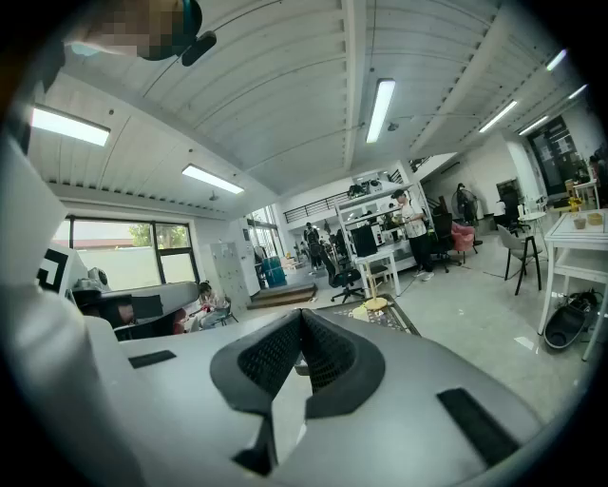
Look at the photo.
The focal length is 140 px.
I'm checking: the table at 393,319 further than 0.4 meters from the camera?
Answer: Yes.
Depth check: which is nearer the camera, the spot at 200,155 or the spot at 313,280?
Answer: spot at 200,155
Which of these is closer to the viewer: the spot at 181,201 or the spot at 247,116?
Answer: spot at 247,116
